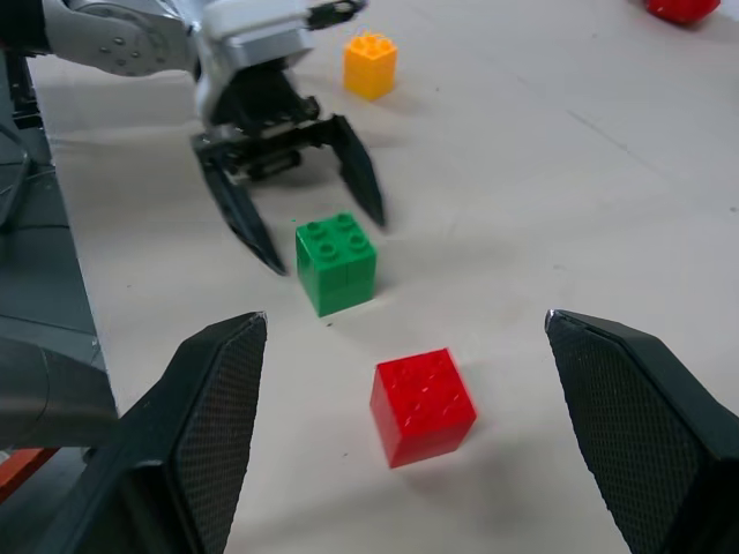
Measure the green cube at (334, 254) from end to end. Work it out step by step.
Real size ≈ 4.5 cm
Edges: (324, 220), (351, 306)
Size in the image = √((351 - 324)² + (306 - 220)²) = 90 px
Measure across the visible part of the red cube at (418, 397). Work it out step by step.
Real size ≈ 4.2 cm
Edges: (406, 358), (437, 455)
Size in the image = √((437 - 406)² + (455 - 358)²) = 102 px
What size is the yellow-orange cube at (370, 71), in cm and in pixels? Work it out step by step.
Real size ≈ 4.8 cm
Edges: (370, 34), (370, 99)
Size in the image = 99 - 34 = 65 px
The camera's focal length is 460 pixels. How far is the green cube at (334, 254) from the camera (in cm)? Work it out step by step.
Depth = focal length · real size / size in the image = 460 · 4.5 / 90 = 23.0 cm
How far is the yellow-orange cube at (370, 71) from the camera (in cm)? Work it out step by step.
Depth = focal length · real size / size in the image = 460 · 4.8 / 65 = 34.0 cm
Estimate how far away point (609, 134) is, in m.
0.37
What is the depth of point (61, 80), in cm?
35.9
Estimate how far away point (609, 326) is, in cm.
8.4
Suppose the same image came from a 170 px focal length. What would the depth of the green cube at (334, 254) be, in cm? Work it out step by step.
Depth = focal length · real size / size in the image = 170 · 4.5 / 90 = 8.5 cm
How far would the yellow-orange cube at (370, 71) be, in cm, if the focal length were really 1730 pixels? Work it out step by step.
Depth = focal length · real size / size in the image = 1730 · 4.8 / 65 = 127.8 cm
